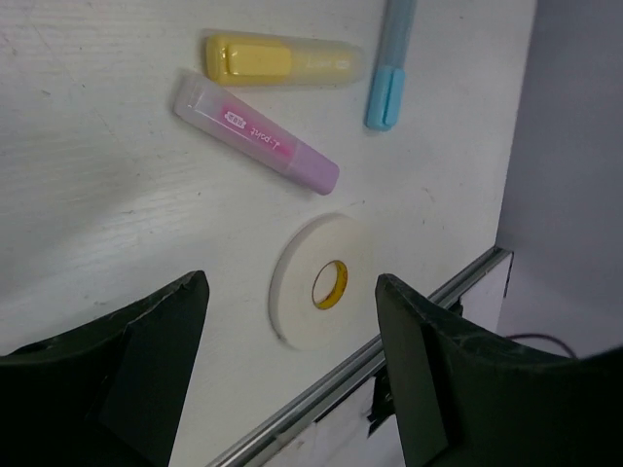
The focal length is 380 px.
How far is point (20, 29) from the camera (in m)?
0.140
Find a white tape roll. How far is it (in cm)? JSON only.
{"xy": [332, 240], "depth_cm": 29.2}
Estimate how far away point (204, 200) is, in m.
0.214
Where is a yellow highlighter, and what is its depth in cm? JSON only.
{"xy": [240, 58], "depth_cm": 18.7}
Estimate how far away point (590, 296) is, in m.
0.597
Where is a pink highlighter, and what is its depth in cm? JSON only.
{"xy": [204, 104], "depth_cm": 18.6}
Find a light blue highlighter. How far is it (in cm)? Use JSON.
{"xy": [387, 83], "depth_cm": 28.0}
